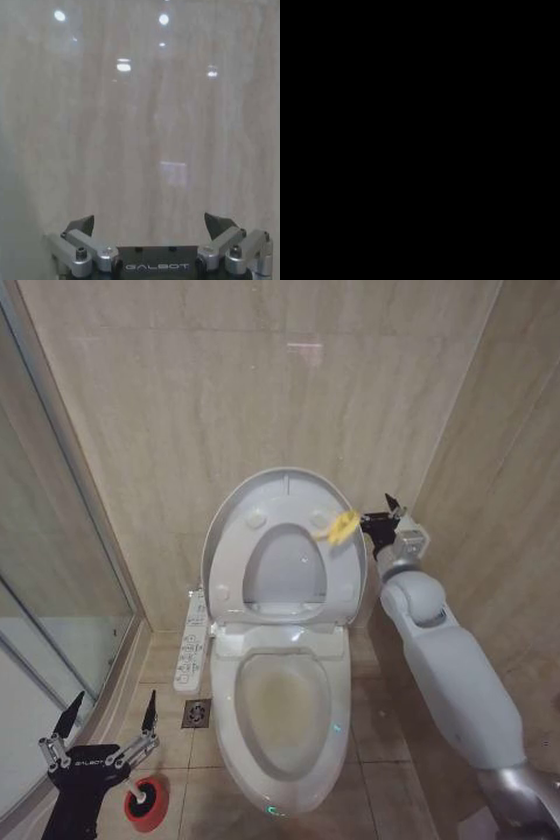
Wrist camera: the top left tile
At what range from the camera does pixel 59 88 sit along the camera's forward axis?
1.562 ft

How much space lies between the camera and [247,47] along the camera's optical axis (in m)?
0.464

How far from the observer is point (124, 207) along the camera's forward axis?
45.0 centimetres

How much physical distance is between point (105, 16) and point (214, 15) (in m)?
0.224

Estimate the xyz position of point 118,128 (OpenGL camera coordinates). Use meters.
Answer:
(-0.041, 0.017, -0.462)

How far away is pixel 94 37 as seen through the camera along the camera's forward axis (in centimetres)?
48.4

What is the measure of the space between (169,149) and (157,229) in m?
0.119

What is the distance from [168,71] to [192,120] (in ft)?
0.294

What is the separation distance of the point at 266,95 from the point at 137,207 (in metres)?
0.302

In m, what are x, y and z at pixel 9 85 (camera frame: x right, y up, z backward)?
(-0.269, 0.083, -0.482)

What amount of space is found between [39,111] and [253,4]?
1.529ft

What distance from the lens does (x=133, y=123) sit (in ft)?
1.516

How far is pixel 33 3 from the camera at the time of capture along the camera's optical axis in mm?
497

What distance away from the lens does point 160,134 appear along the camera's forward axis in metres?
0.458

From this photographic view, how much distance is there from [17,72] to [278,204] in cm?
55.7

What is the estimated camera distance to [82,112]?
469mm

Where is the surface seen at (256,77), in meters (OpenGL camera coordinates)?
(0.232, 0.094, -0.456)

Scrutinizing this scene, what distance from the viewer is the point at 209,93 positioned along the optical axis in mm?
460
